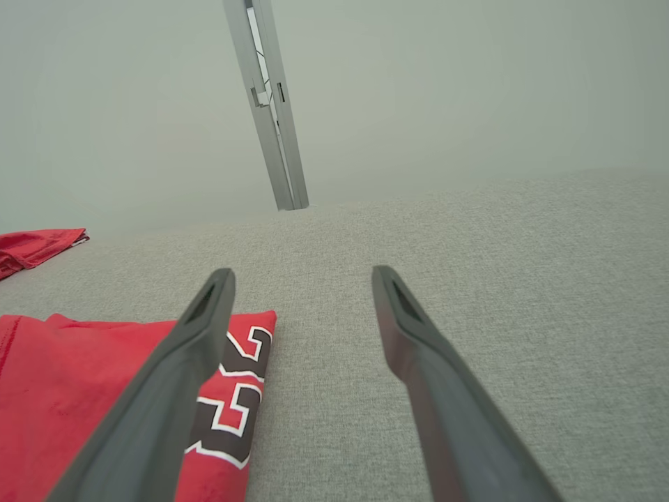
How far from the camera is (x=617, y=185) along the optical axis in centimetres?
41.0

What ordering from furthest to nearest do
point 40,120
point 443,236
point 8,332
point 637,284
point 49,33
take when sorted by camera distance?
1. point 40,120
2. point 49,33
3. point 443,236
4. point 637,284
5. point 8,332

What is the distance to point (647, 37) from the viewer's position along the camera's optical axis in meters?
0.607

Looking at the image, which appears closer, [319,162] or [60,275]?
[60,275]

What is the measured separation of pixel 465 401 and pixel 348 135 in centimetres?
68.5

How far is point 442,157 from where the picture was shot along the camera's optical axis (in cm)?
72.3

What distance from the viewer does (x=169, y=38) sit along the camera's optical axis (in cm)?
60.4

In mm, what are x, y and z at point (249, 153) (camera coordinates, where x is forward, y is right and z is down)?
(722, -182, -210)

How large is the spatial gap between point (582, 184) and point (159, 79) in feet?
2.349

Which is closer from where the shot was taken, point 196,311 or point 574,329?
point 196,311

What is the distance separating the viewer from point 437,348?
8.0 cm

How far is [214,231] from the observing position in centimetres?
43.4

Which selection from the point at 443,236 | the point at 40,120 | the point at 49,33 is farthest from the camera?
the point at 40,120

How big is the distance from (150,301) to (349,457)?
0.768 ft

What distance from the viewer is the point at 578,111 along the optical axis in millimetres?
672

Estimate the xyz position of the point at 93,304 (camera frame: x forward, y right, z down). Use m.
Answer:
(0.327, -0.250, 0.056)

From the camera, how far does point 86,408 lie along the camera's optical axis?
0.609ft

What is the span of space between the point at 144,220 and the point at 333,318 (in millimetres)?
737

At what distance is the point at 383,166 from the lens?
736 millimetres

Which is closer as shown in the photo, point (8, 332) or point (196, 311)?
point (196, 311)

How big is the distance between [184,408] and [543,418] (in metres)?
0.197

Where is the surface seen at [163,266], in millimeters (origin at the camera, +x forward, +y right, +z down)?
(372, -195, 18)

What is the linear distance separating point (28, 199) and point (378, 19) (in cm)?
92.5
